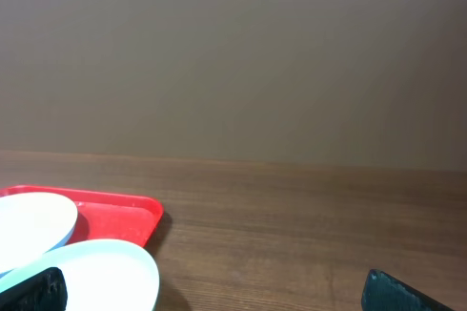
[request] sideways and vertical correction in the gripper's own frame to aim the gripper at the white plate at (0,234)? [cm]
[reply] 29.1 centimetres left, then 18.0 centimetres down
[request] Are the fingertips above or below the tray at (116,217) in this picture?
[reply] below
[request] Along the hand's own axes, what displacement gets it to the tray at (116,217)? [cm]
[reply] 14.4 centimetres left, then 17.8 centimetres down, then 30.7 centimetres forward
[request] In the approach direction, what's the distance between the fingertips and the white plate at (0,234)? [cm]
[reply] around 26.6 centimetres
